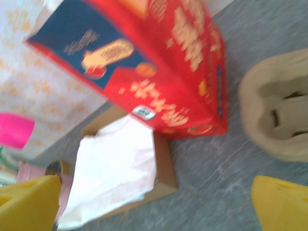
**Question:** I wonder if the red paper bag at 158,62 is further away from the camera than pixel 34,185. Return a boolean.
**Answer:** true

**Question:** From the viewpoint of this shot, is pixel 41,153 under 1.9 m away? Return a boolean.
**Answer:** true

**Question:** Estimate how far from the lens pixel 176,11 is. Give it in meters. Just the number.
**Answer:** 0.211

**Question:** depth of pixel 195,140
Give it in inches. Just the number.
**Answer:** 13.0

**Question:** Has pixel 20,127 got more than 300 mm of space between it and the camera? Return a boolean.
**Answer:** true

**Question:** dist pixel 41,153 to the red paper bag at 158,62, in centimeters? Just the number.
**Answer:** 77.0

